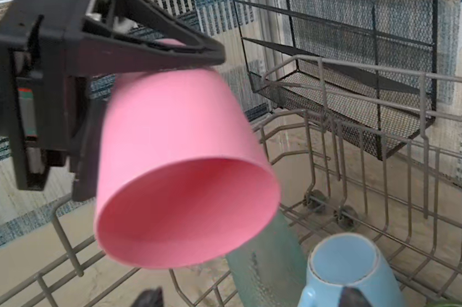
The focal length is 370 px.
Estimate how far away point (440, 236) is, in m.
0.482
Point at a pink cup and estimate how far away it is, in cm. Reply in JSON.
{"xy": [184, 123], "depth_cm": 15.3}
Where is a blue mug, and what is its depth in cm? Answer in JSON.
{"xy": [346, 261], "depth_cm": 29.9}
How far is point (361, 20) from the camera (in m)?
0.639
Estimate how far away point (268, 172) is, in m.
0.166
